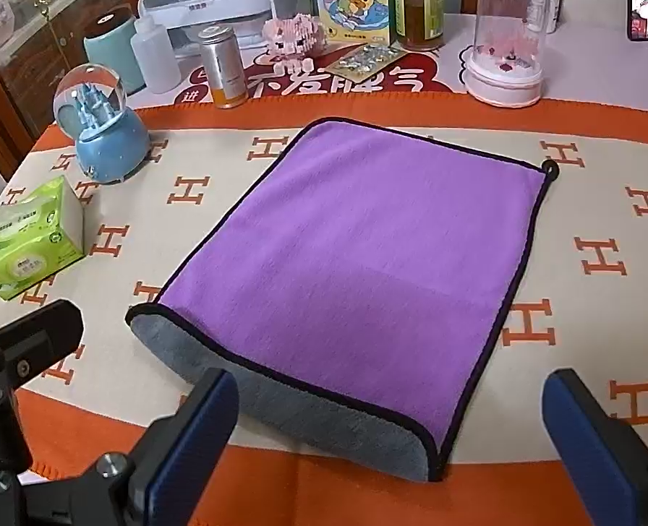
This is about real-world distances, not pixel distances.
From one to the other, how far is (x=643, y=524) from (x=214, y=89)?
2.075 feet

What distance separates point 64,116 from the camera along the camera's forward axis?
1.540 feet

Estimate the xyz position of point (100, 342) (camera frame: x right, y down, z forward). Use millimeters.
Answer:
(-225, 78, 397)

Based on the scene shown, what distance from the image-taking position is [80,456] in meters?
0.33

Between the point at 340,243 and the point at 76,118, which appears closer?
the point at 340,243

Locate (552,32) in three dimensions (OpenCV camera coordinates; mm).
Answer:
(395, -418, 637)

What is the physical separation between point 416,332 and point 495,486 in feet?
0.46

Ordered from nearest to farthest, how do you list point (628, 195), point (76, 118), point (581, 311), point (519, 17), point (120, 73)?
point (581, 311), point (628, 195), point (519, 17), point (76, 118), point (120, 73)

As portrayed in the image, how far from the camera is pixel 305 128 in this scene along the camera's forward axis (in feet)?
1.70

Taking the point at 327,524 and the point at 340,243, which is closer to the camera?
the point at 327,524

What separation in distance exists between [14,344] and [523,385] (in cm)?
32.9

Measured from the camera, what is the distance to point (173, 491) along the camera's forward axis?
0.09 m

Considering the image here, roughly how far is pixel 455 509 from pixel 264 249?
28.5 centimetres

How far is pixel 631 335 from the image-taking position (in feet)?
1.03

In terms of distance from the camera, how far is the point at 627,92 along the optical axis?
1.688ft

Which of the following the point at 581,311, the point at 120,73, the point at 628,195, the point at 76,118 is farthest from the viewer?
the point at 120,73

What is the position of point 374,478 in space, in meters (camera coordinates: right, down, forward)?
(0.032, 0.156, 0.292)

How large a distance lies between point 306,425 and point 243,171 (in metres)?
0.31

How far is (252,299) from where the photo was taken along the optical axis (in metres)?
0.39

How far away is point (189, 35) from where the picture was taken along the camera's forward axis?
70.1cm

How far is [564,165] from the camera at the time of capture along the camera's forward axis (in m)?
0.44

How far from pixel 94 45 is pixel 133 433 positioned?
0.60 m

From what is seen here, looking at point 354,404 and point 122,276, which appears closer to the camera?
point 354,404
